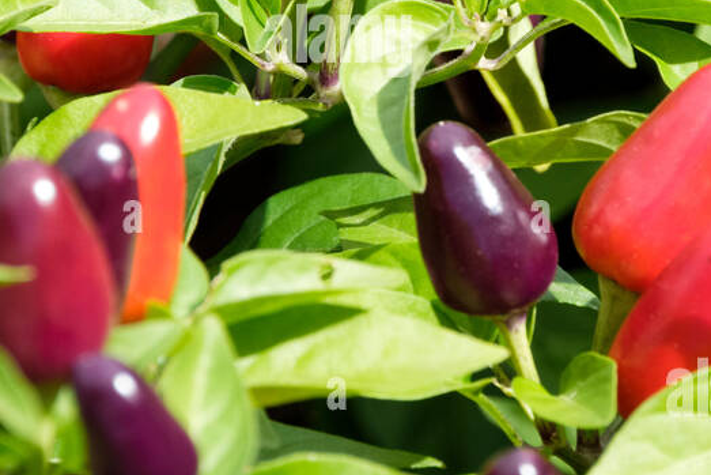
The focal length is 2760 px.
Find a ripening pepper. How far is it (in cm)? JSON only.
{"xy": [680, 172], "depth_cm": 29.7}
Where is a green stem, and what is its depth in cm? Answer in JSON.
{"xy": [341, 8], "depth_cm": 31.5}
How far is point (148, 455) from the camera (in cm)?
24.8
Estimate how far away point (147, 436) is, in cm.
24.7
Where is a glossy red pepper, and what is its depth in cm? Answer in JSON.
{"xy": [152, 192], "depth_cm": 27.5}
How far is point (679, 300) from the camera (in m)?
0.294
